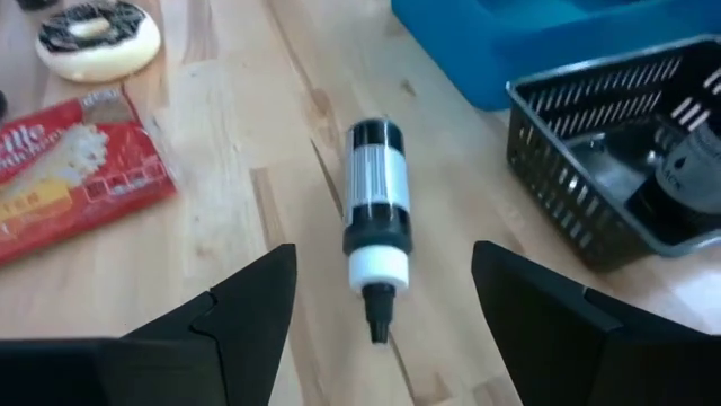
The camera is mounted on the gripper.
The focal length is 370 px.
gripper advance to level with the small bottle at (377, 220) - 6 centimeters
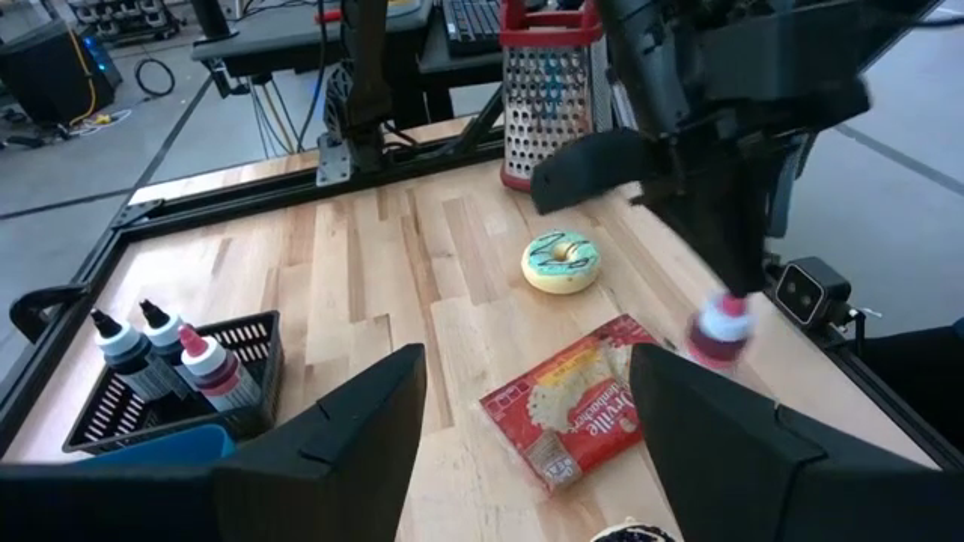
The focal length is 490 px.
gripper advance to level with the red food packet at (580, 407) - 23 centimeters
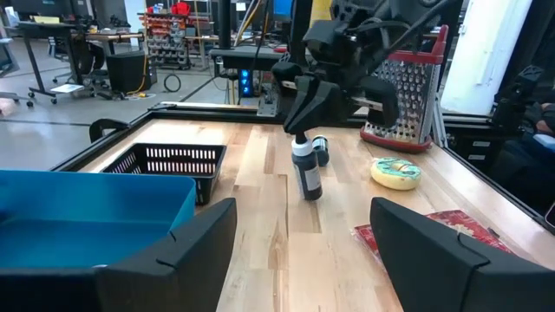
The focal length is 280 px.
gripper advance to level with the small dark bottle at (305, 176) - 26 centimeters
